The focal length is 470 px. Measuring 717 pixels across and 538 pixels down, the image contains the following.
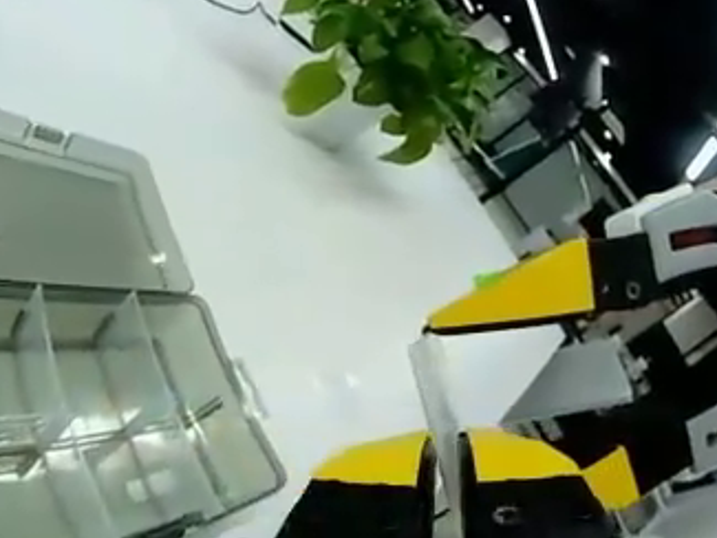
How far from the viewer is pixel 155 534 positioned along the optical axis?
0.156 m

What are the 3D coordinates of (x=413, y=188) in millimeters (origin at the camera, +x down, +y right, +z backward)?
(-187, 127, -1068)

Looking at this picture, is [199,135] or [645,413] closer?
[645,413]

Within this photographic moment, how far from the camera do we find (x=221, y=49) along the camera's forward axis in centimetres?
60.2

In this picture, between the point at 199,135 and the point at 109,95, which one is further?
the point at 199,135

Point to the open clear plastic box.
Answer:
[91, 439]

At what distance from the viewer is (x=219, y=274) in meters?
0.361

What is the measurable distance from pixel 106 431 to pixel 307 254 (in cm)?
31.3

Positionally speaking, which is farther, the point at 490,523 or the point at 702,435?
the point at 702,435

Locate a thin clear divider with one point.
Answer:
[433,384]

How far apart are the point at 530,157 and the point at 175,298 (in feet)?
6.718

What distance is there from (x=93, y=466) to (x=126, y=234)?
140 mm

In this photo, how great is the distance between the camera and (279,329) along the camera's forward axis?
383 millimetres

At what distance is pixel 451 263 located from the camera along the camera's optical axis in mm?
945

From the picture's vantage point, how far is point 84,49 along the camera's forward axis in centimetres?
34.2

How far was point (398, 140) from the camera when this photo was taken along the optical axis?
47.00 inches

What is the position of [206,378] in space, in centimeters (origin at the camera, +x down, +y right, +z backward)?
(6.3, -8.8, -25.3)

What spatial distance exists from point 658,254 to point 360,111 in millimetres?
603

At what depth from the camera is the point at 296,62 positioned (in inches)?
34.48
